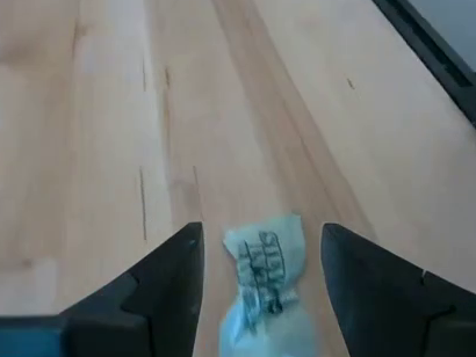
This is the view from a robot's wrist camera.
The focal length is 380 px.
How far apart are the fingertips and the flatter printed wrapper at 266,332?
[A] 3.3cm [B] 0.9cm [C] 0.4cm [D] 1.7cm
[A]

